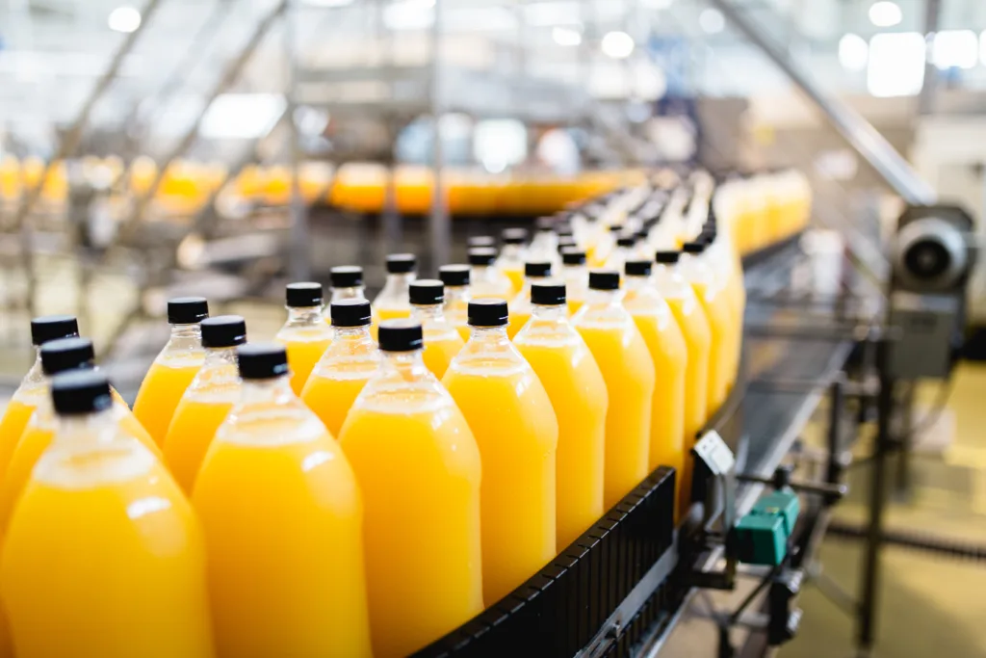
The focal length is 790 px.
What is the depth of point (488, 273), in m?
1.111
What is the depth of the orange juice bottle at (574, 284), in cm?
110.1
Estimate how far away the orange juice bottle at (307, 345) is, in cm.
87.5
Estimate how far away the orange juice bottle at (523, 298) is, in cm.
102.0
